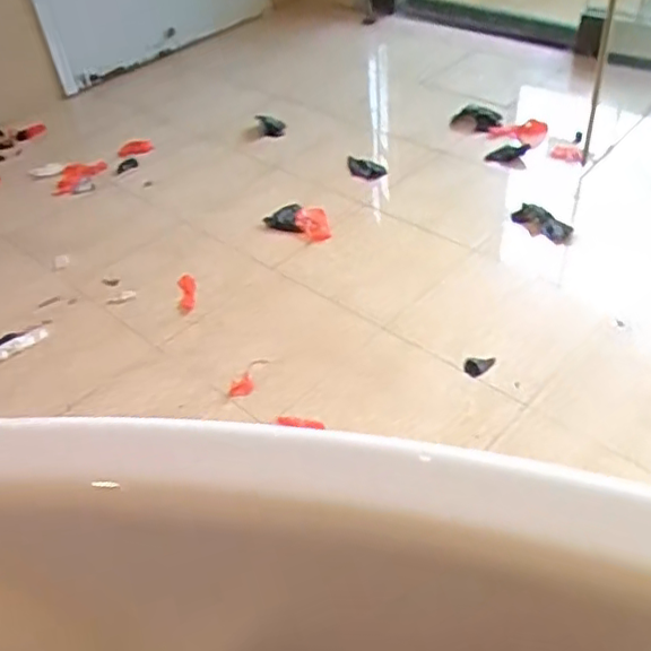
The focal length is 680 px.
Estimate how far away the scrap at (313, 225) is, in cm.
150.6
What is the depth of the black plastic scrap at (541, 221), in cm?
145.2
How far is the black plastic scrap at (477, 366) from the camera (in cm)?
115.2
